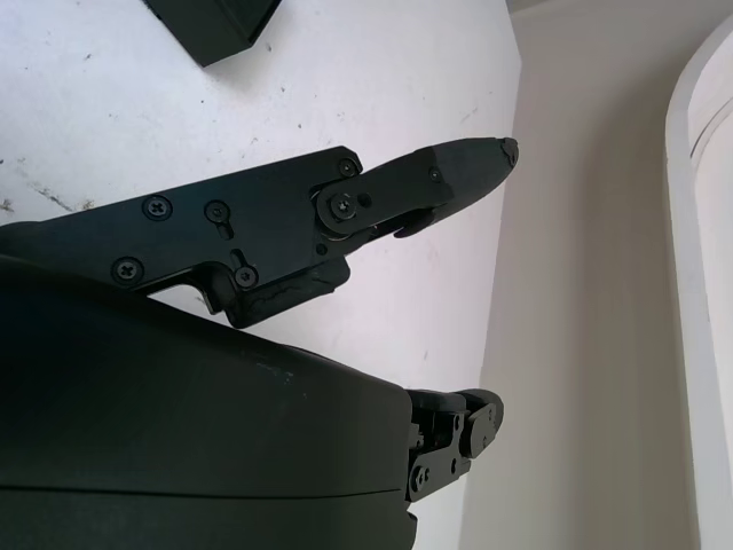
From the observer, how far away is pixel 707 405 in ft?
1.82

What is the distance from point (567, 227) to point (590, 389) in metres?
0.35

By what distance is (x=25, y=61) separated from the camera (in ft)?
0.56

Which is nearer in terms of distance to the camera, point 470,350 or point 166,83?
point 166,83

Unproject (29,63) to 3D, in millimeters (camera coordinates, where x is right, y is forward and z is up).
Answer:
(-134, 173, 82)

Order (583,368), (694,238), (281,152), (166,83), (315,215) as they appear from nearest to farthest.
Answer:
(315,215)
(166,83)
(281,152)
(694,238)
(583,368)

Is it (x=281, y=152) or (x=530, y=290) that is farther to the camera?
(x=530, y=290)

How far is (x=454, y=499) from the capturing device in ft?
2.08

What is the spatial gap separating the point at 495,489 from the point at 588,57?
108.8 centimetres

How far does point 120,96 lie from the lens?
0.20m

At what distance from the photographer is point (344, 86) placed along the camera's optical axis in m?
0.36

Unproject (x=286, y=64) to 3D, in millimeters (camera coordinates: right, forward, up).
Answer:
(-60, 302, 142)

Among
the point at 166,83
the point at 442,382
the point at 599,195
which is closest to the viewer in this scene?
the point at 166,83

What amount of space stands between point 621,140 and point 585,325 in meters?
0.47

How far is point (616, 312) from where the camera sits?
81.6 centimetres

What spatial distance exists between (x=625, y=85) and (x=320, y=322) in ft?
3.59

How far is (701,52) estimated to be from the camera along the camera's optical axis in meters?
0.84

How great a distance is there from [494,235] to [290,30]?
54.3 centimetres

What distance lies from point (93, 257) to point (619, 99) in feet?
4.11

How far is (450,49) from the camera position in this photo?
1.901 ft

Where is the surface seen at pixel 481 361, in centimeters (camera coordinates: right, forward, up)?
(16.5, 70.6, -13.4)

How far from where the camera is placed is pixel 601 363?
0.78m

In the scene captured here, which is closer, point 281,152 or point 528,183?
point 281,152
